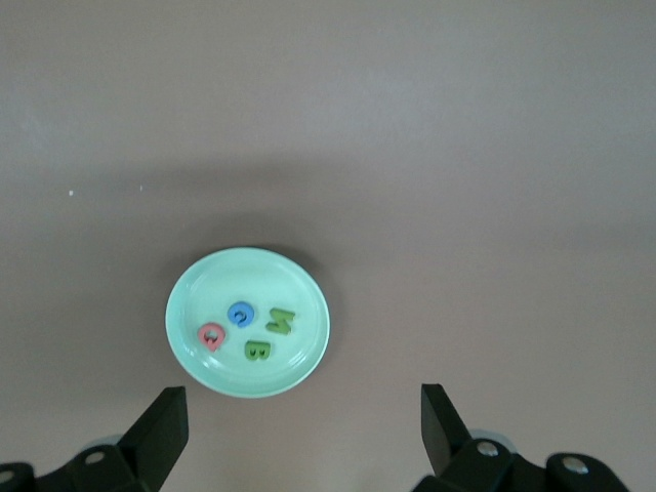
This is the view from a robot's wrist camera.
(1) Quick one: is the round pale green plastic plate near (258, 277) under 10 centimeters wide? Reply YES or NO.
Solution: NO
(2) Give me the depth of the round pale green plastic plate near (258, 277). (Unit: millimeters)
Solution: 487
